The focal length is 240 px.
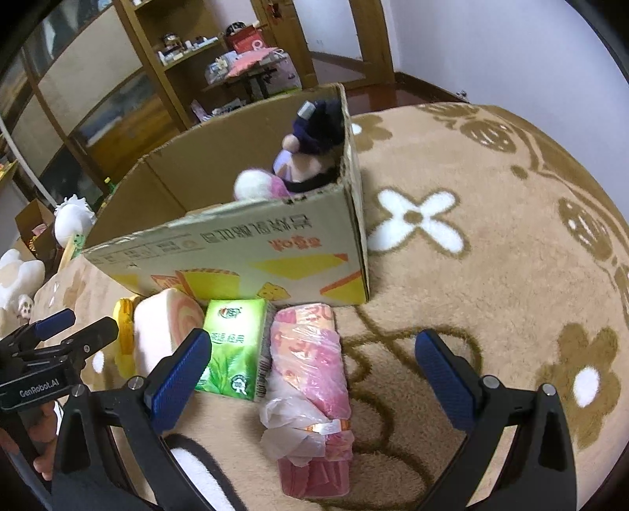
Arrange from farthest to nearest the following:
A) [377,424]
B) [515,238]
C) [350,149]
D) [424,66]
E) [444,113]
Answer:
[424,66], [444,113], [515,238], [377,424], [350,149]

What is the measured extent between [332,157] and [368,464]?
0.228 meters

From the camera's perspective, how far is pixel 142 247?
12.1 cm

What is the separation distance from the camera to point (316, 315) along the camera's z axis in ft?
0.528

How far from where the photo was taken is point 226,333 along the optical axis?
156mm

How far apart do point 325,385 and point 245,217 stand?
0.102 meters

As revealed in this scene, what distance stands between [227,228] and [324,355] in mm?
94

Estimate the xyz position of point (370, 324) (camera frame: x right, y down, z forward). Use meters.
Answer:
(0.039, 0.043, 0.160)

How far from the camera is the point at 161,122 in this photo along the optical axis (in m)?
0.964

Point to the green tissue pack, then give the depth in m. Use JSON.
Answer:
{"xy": [233, 346], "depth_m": 0.150}

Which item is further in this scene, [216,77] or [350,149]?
[216,77]

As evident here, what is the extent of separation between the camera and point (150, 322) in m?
0.153

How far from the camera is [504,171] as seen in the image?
0.192 metres

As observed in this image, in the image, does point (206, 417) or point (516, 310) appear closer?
point (516, 310)

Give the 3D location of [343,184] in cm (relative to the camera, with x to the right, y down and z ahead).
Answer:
(1.1, -2.8, 8.6)

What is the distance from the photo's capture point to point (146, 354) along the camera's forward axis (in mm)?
145

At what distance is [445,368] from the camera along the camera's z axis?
0.075 m

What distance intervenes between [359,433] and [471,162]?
277 mm
